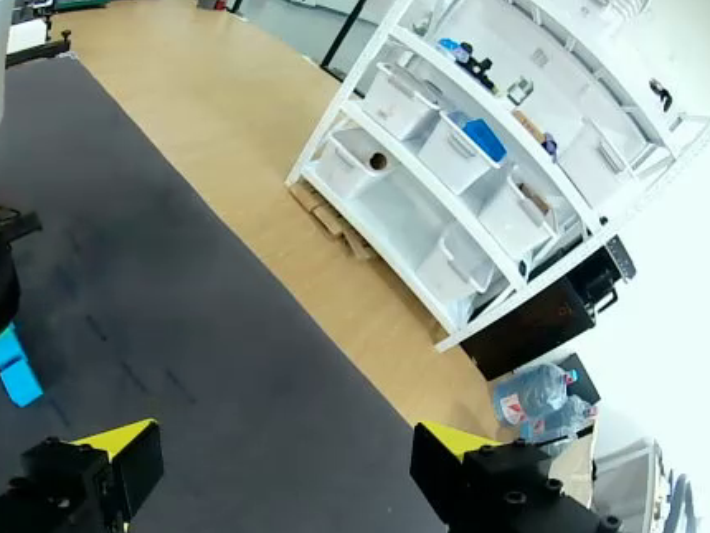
Distance of the point at (207, 520) from the lens? A rough figure will do.
Answer:
Its depth is about 24 cm.
Give me the range from the camera to the point at (291, 43). A rough figure will do.
Answer:
Somewhere near 306 cm.
Would you say the point at (156, 73) sits under 100 cm away from the camera? Yes or no?
Answer:
no
Can you tell if the point at (151, 418) is closer to the camera than the point at (383, 197)? Yes or no?
Answer:
yes
What depth does the camera see the point at (352, 287) at? A rough figure will do.
Answer:
The point at (352, 287) sits about 154 cm away.
Checking: how far is the point at (210, 403) from my camera right now? A rough figure will do.
Answer:
About 31 cm from the camera.
In three-dimensional space, how far apart are the point at (207, 520) and the point at (352, 287)? A rough figure will do.
Answer:
Approximately 132 cm.
